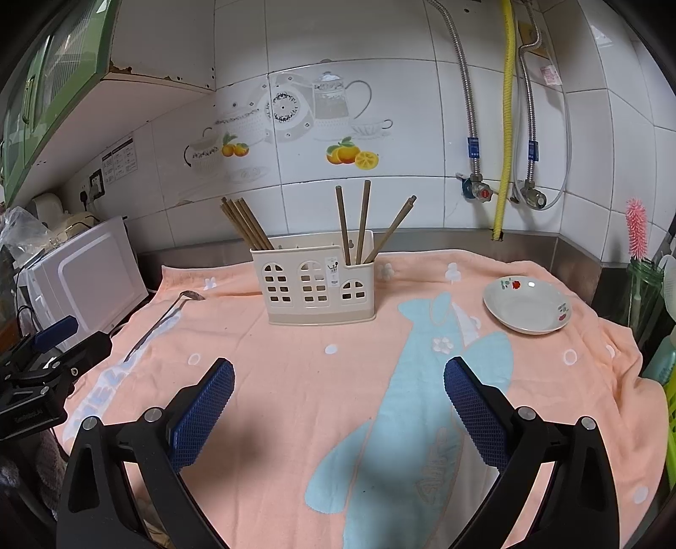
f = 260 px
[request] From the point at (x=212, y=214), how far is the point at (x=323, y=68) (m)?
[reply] ~0.402 metres
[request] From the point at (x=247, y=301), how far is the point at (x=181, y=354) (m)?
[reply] ~0.188 metres
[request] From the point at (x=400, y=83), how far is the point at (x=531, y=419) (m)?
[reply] ~0.528 metres
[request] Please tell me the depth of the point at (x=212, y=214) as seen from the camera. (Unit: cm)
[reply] ~53.9 centimetres
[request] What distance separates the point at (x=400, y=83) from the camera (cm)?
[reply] ~36.7 centimetres
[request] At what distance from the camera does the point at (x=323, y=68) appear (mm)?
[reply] ~364 millimetres
